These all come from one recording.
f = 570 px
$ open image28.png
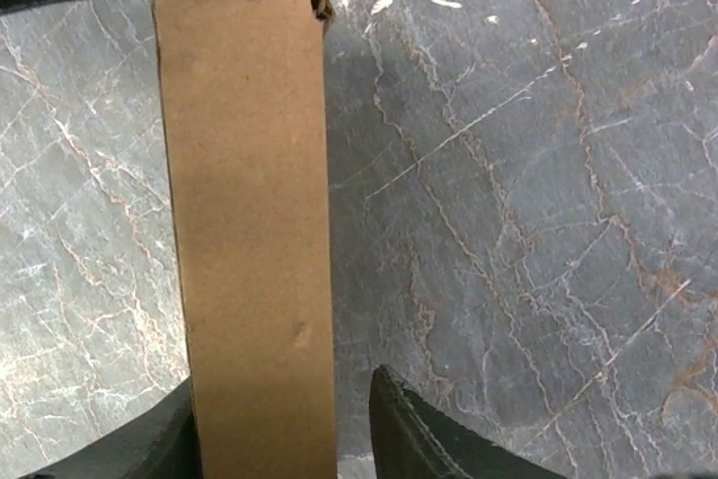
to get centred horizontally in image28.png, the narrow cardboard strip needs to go right.
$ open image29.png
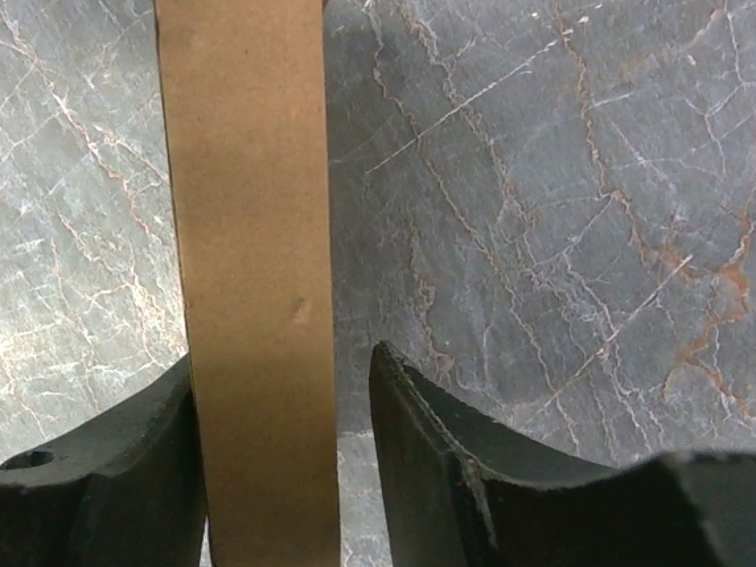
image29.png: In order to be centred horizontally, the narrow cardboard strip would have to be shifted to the right.
